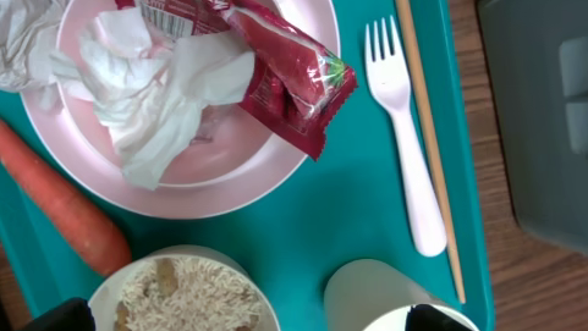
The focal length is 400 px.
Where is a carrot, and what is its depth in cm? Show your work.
Pixel: (87, 229)
Edges: (36, 203), (62, 177)
Size in pixels = √((62 − 36)² + (203 − 177)²) = 37 px
True size ≈ 2.2 cm
Distance from the camera = focal length × true size / size in pixels = 400 × 2.2 / 37 = 23.8 cm
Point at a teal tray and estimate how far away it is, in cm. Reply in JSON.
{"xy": [329, 221], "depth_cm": 27.0}
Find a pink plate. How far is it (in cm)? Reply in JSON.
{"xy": [229, 171], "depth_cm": 21.2}
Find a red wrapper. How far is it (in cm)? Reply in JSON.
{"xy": [302, 86], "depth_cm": 17.5}
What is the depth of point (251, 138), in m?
0.215
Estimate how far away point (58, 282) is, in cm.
27.4
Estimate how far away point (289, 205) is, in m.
0.267
